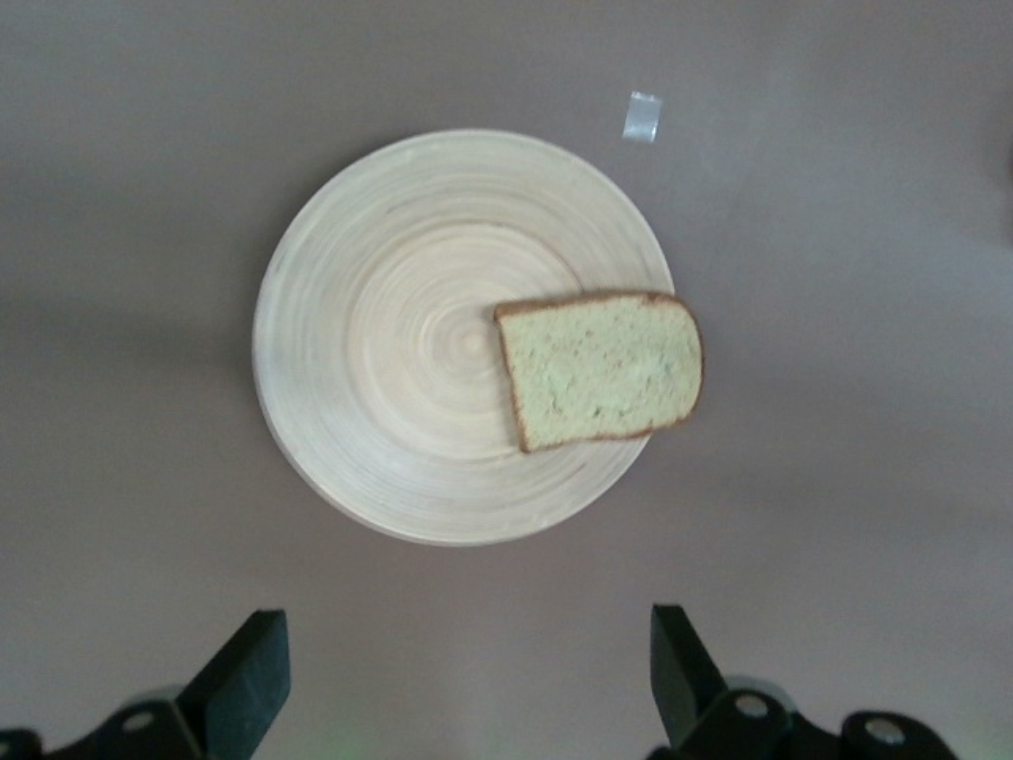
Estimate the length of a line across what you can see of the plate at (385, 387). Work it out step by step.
Actual size ≈ 30.4 cm
Edge pixels: (421, 542), (493, 132)
Size in the image = sqrt((493 - 421)^2 + (542 - 132)^2) = 416 px
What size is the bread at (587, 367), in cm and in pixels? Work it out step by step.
Actual size ≈ 13.9 cm
Edge pixels: (511, 378), (702, 351)
Size in the image = sqrt((702 - 511)^2 + (378 - 351)^2) = 193 px
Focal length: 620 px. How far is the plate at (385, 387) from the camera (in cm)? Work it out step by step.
Distance from the camera = focal length * actual size / size in the image = 620 * 30.4 / 416 = 45.3 cm
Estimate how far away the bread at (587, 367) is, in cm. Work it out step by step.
Distance from the camera = focal length * actual size / size in the image = 620 * 13.9 / 193 = 44.7 cm
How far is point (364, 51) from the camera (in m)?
0.397
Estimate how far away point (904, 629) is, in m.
0.657
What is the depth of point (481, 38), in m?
0.406
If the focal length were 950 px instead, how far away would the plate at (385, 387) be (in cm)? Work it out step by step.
Distance from the camera = focal length * actual size / size in the image = 950 * 30.4 / 416 = 69.4 cm
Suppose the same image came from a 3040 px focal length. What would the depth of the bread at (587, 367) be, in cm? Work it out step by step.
Distance from the camera = focal length * actual size / size in the image = 3040 * 13.9 / 193 = 218.9 cm
